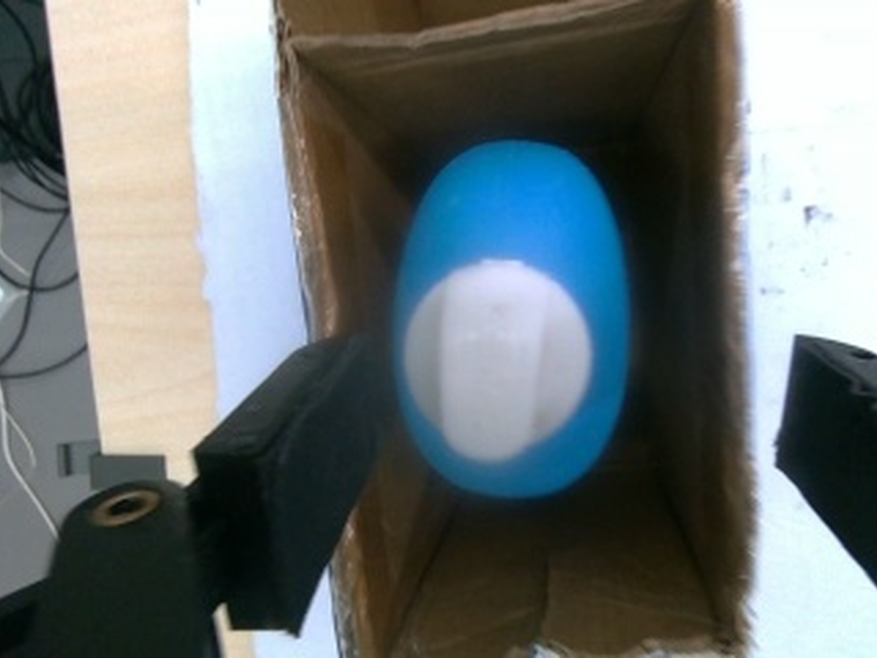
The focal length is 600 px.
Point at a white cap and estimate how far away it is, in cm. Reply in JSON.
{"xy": [500, 363], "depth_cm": 9.5}
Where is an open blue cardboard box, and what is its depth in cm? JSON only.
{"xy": [705, 206], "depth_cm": 14.1}
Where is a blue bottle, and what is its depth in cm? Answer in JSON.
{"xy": [513, 248], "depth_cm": 11.9}
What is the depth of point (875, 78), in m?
0.278
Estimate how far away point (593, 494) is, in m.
0.218
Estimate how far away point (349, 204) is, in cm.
15.8
